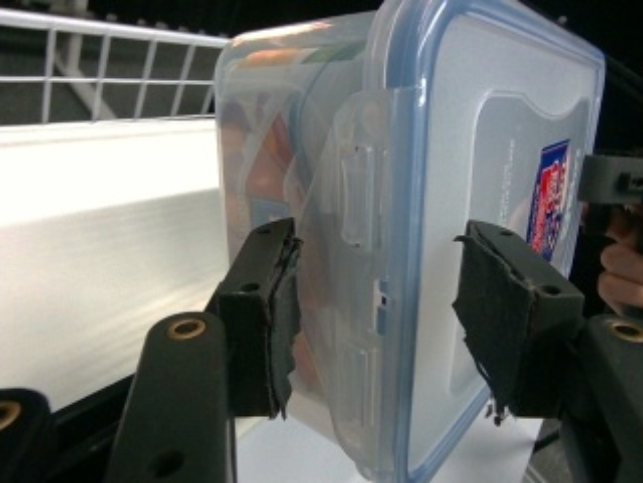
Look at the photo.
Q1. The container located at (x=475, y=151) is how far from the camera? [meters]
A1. 0.129 meters

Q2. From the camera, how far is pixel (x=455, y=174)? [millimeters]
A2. 115 millimeters

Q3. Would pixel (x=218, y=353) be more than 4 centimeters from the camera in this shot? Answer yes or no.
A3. yes

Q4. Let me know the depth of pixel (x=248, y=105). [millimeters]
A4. 133 millimeters

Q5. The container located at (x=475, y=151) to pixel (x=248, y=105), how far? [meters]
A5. 0.070 meters

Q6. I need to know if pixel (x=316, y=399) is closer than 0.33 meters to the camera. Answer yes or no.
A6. yes

